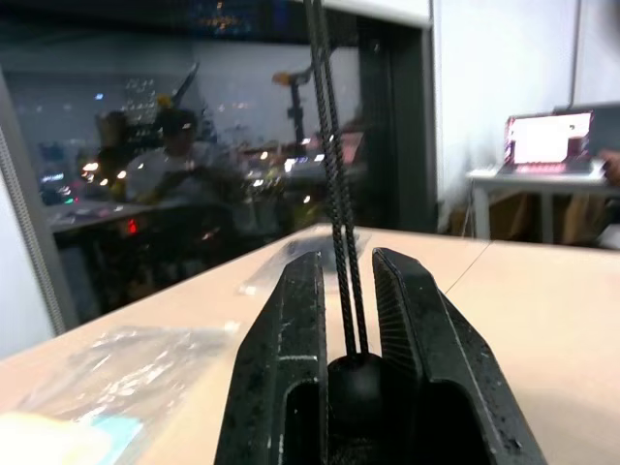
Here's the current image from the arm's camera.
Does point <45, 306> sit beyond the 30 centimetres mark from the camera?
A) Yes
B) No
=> A
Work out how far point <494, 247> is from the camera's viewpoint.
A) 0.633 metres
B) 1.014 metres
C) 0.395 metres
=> A
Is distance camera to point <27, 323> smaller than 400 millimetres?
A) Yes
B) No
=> B
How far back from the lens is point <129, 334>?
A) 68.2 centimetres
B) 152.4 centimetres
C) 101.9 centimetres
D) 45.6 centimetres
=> D
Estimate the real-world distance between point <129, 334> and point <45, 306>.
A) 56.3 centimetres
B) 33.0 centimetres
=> B
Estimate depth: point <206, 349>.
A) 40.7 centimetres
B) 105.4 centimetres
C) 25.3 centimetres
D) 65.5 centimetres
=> A
